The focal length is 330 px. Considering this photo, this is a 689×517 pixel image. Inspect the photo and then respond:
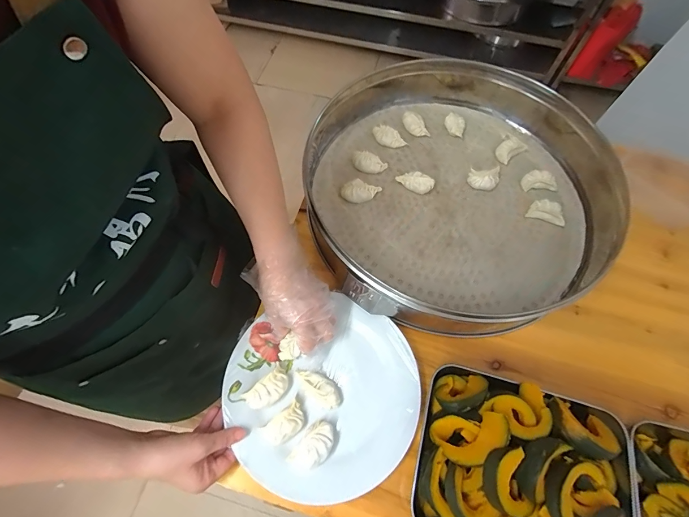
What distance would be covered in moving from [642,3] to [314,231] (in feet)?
6.453

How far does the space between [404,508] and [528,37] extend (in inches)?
80.70

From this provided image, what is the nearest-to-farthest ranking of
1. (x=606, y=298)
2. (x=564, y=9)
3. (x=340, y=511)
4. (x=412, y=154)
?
(x=340, y=511) → (x=606, y=298) → (x=412, y=154) → (x=564, y=9)

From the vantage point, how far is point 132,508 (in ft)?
3.661

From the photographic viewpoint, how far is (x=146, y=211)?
1.010 feet

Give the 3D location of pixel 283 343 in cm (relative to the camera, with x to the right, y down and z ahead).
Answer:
(-8.8, 12.2, 47.6)

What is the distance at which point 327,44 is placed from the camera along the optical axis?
81.74 inches

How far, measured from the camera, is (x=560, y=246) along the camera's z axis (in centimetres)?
56.8

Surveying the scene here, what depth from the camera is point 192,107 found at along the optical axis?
33.6 cm

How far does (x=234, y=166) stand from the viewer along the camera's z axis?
0.368 meters

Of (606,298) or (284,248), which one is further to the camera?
(606,298)

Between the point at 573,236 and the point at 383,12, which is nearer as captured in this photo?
the point at 573,236

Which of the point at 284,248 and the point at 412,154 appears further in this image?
the point at 412,154

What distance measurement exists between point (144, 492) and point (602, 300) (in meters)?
1.451

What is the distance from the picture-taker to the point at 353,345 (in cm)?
50.1

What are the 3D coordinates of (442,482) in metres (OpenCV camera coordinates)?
(0.114, 0.260, 0.386)

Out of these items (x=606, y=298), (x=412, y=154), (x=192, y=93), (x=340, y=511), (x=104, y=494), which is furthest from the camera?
(x=104, y=494)

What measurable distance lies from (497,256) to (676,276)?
0.970 ft

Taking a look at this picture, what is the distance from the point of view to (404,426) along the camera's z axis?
44.4 cm

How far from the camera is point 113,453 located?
0.343 metres

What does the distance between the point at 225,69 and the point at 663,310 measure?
0.712 metres

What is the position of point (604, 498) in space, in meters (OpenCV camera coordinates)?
(0.292, 0.269, 0.373)

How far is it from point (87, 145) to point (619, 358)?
0.683 metres
